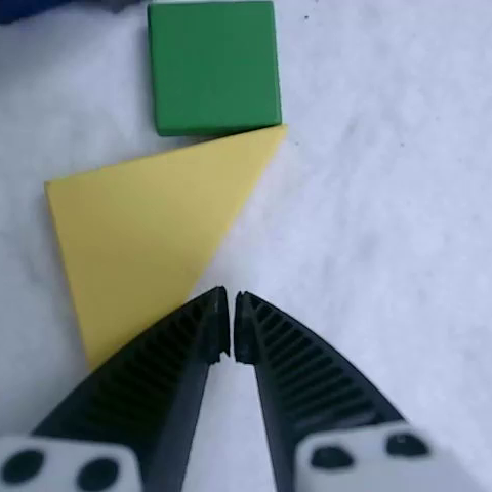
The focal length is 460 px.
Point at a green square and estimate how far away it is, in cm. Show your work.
Pixel: (215, 67)
Opposite edges: (151, 71), (276, 62)
Size in the image = √((276 - 151)² + (71 - 62)²) = 125 px
Actual size ≈ 3.7 cm
Distance = focal length · actual size / size in the image = 460 · 3.7 / 125 = 13.6 cm
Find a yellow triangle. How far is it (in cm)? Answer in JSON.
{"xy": [148, 236], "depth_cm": 13.2}
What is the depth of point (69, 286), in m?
0.129
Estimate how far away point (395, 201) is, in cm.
14.3
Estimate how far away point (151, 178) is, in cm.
13.3
